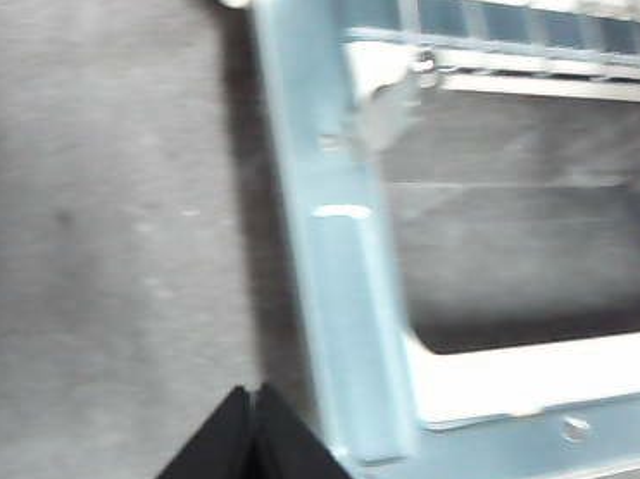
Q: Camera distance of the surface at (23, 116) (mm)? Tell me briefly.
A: Maybe 234 millimeters.
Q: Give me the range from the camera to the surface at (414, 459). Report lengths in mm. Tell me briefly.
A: The depth is 219 millimeters.
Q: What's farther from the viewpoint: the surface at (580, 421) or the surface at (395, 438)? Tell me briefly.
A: The surface at (580, 421) is more distant.
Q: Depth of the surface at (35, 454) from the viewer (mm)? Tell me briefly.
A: Close to 209 millimeters.
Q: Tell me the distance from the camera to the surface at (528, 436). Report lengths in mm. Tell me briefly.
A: Looks like 240 millimeters.
